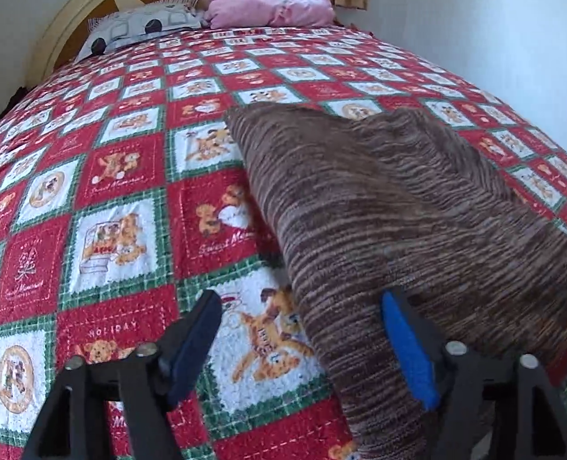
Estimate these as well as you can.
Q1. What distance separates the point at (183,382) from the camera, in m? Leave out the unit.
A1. 0.069

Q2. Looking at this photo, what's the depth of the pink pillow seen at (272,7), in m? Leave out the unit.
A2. 0.885

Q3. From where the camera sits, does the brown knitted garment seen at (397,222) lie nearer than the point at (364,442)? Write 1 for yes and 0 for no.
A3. 0

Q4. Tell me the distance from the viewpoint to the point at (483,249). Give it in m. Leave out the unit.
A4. 0.137

